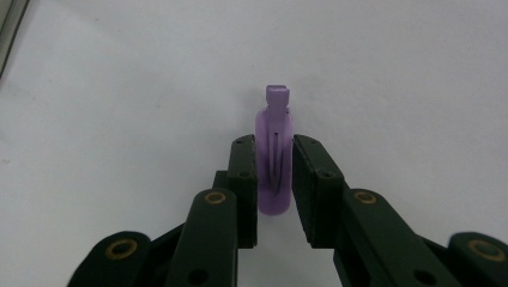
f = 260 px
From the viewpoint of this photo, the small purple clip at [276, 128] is 3.5 inches away.
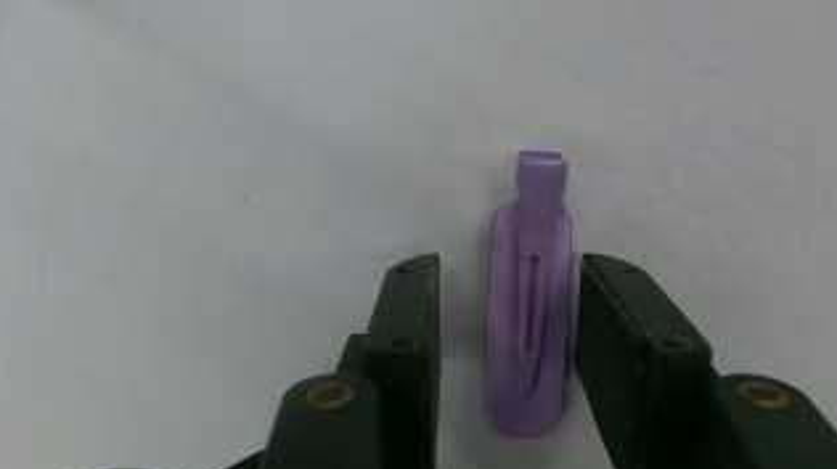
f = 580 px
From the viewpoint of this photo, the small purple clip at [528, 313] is 3.6 inches away.
